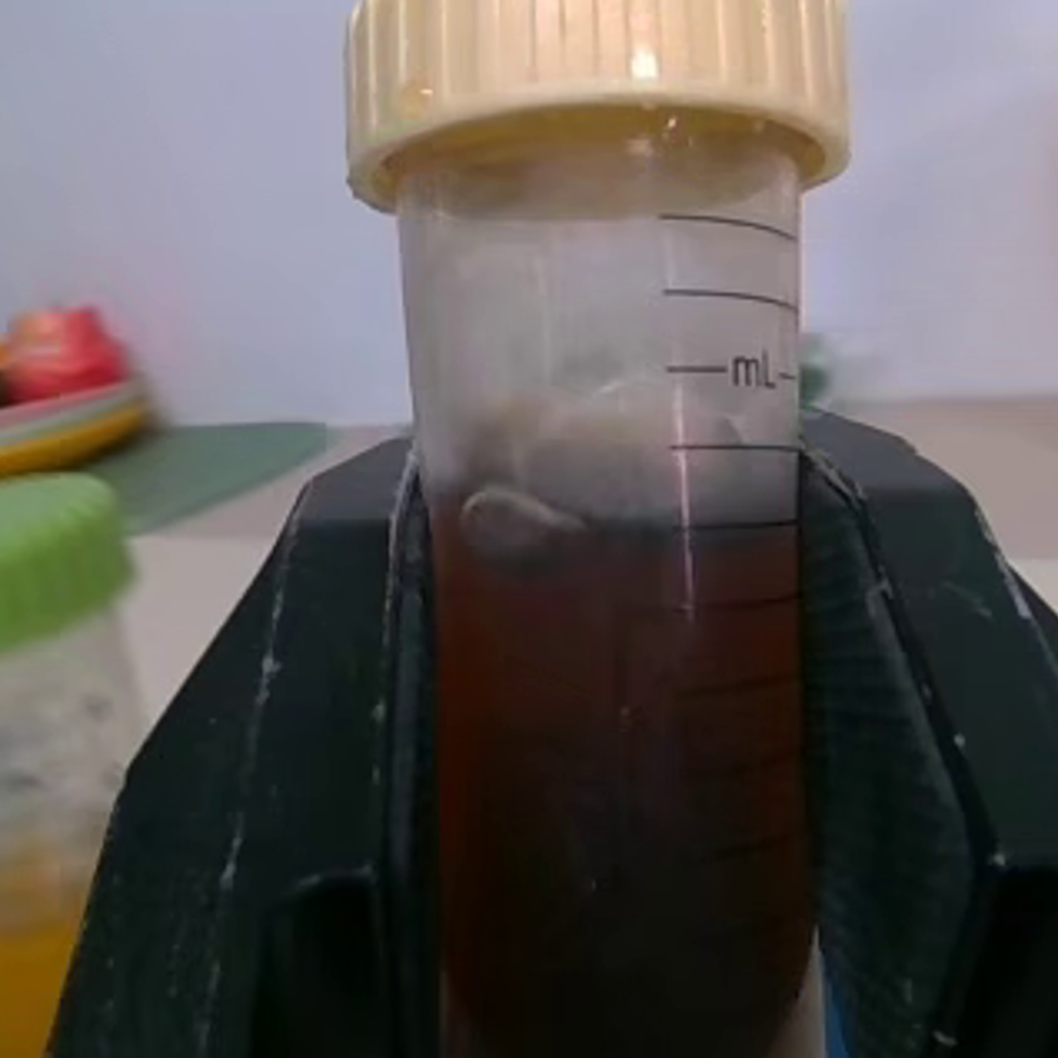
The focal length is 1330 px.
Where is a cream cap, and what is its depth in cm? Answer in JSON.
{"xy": [653, 11], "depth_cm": 7.6}
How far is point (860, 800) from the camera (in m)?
0.073
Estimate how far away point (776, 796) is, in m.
0.082
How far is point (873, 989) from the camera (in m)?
0.071
